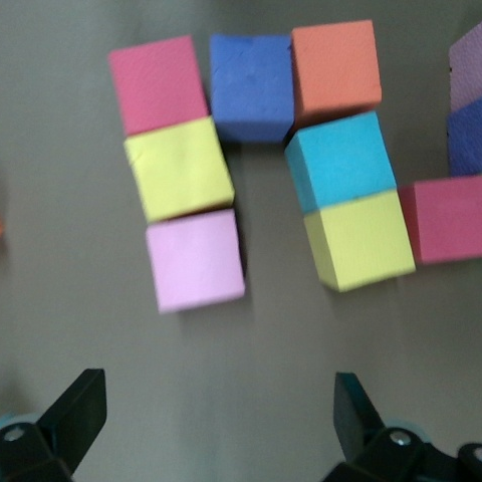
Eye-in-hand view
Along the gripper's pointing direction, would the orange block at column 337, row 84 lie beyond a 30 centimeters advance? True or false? False.
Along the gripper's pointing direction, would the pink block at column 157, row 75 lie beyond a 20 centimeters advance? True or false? False.
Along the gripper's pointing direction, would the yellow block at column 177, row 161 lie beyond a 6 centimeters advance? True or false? True.
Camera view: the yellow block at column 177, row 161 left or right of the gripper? Pretty sure it's left.
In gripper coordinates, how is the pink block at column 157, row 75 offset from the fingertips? In gripper coordinates, the offset from the fingertips to the pink block at column 157, row 75 is 5.3 centimeters to the left, 17.2 centimeters up and 12.6 centimeters forward.
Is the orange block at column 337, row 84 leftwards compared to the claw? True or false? False.
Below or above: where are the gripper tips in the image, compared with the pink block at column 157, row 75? The gripper tips appear below the pink block at column 157, row 75 in the image.
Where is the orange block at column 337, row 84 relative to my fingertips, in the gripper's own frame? The gripper should go 7.6 centimeters to the right, 16.7 centimeters up and 13.1 centimeters forward.
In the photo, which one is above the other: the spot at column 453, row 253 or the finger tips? The spot at column 453, row 253 appears above the finger tips in the photo.
